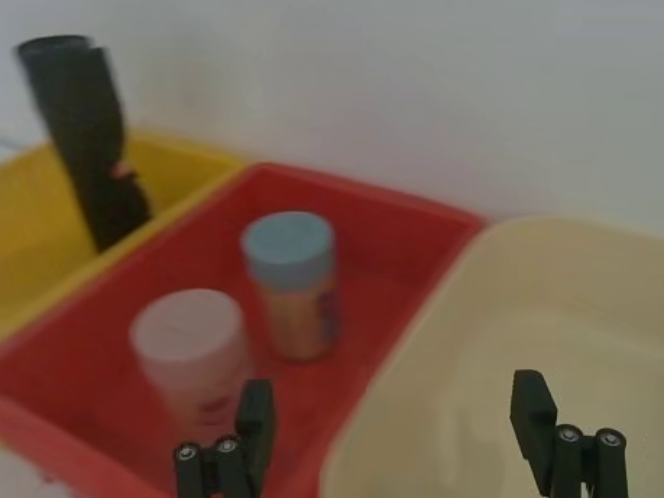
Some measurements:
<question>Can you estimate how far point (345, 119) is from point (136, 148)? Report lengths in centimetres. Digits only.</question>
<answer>18.4</answer>
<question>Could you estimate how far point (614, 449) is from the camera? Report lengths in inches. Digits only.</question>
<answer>5.4</answer>
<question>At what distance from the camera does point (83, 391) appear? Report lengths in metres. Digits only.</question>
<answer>0.326</answer>
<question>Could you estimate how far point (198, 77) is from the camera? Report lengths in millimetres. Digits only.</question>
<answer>446</answer>
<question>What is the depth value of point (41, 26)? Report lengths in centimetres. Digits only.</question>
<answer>51.4</answer>
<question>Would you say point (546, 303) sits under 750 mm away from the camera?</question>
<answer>yes</answer>
